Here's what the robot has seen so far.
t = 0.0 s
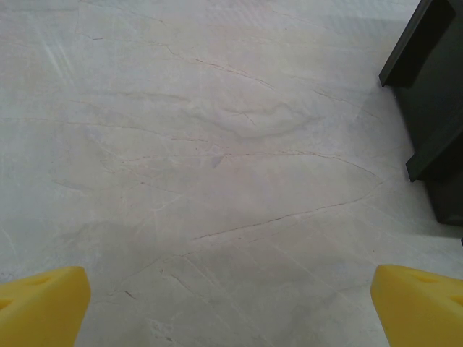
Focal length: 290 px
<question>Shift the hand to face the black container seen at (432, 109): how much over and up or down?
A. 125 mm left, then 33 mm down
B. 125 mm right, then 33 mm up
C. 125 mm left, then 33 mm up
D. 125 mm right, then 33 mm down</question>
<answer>B</answer>
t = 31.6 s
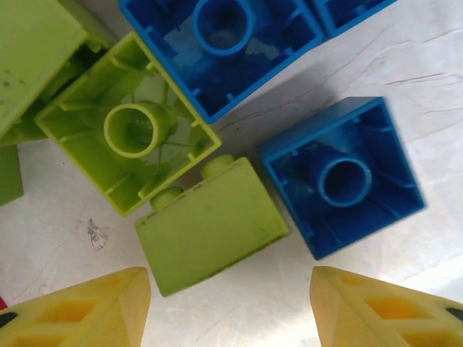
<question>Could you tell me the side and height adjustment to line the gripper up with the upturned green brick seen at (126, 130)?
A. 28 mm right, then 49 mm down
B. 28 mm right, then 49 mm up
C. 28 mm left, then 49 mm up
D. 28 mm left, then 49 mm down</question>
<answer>C</answer>
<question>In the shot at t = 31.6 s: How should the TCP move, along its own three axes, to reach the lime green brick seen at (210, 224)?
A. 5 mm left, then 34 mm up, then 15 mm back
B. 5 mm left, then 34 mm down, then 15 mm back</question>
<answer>A</answer>
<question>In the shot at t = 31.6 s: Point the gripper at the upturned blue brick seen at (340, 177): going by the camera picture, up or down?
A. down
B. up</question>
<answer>B</answer>
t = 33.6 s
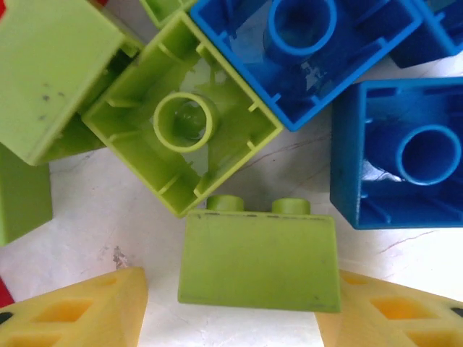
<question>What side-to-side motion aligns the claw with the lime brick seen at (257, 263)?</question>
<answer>5 mm right.</answer>
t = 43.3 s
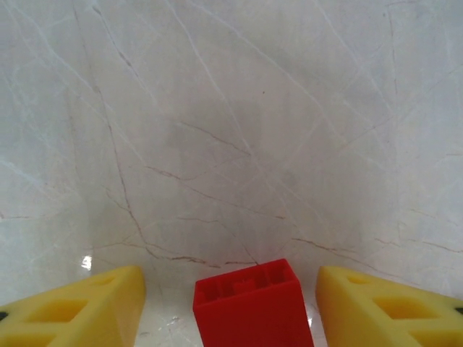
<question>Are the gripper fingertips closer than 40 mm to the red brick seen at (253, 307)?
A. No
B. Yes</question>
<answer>B</answer>
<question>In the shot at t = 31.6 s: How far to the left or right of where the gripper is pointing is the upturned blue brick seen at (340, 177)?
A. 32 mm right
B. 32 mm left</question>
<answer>A</answer>
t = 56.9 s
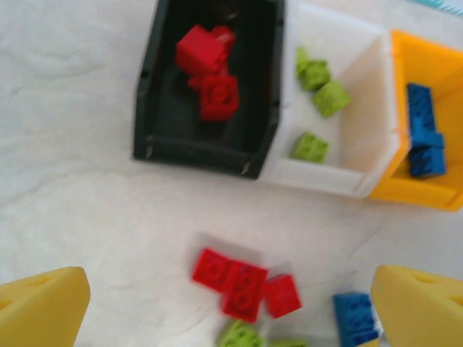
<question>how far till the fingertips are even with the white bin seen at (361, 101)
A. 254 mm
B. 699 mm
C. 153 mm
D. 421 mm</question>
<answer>A</answer>
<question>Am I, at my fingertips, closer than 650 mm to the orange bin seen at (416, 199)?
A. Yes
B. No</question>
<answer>A</answer>
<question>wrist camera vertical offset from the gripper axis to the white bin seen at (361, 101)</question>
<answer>7 mm up.</answer>
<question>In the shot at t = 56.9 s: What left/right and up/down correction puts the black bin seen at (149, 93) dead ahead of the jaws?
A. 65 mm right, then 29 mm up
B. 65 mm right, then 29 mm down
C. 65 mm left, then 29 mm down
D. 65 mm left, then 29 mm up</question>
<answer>D</answer>
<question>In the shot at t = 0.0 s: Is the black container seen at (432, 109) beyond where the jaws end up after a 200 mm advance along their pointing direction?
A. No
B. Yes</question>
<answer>A</answer>
